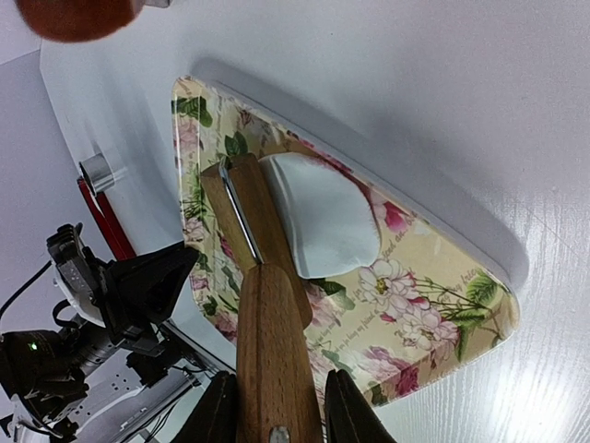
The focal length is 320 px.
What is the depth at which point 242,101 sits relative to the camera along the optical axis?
152 millimetres

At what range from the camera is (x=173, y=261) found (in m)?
0.276

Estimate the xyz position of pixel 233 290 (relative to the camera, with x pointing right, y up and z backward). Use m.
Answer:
(-0.051, -0.063, -0.288)

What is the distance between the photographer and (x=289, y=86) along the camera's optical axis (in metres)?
0.135

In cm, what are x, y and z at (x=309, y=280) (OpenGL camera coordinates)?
(1.3, -3.6, -19.4)

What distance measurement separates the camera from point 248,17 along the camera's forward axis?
12.7 centimetres

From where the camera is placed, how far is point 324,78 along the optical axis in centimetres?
12.1

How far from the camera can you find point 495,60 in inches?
2.93

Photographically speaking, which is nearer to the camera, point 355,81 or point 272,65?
point 355,81

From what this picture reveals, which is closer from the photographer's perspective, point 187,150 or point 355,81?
point 355,81

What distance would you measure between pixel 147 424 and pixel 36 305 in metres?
0.494

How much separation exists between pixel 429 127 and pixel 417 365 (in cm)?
13.6

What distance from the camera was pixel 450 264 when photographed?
0.398 feet

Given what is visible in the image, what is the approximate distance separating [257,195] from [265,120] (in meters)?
0.036

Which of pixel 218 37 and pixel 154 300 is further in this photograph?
pixel 154 300

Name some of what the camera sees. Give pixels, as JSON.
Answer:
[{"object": "small metal ring", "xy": [95, 173]}]

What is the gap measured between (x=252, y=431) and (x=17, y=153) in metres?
0.825

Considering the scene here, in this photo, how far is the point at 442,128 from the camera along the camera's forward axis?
0.325ft
